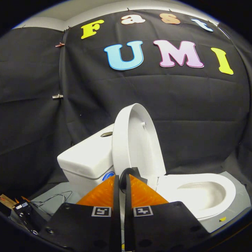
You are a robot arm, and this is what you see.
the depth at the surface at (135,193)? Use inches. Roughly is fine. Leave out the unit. 4
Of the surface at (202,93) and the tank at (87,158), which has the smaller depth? tank at (87,158)
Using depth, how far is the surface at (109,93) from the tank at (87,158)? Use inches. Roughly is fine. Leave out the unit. 29
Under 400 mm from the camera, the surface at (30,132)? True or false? false
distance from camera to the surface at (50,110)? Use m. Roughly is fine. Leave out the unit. 0.86
